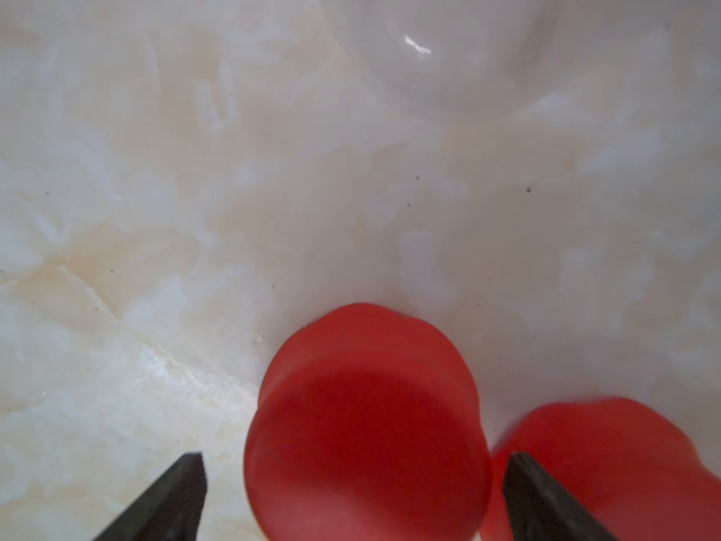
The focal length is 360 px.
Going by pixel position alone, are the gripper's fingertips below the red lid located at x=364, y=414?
Yes.
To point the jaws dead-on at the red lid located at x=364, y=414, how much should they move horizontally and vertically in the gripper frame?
The alignment correction needed for the red lid located at x=364, y=414 in the gripper's own frame is 0.002 m to the right and 0.023 m up.
